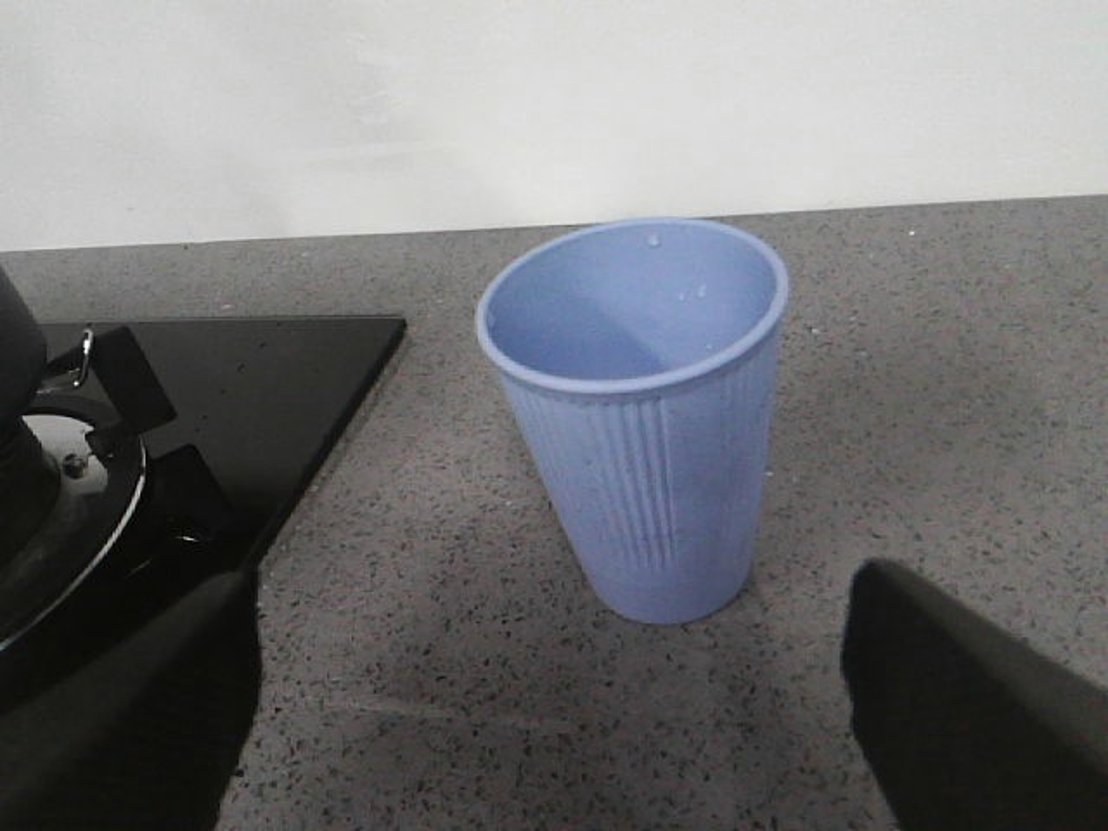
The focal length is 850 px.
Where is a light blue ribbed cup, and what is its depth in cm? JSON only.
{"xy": [629, 336], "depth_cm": 26.7}
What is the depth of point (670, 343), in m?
0.267
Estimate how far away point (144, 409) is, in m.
0.368
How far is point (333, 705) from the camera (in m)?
0.266
